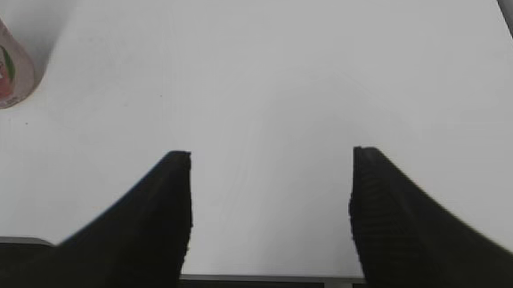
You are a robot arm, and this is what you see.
(1) Camera view: the bottle at <13, 82> left or right of the gripper?
Solution: Left.
(2) What's the forward offset of the bottle at <13, 82> from the fingertips along the tool axis?
Solution: 26.8 cm.
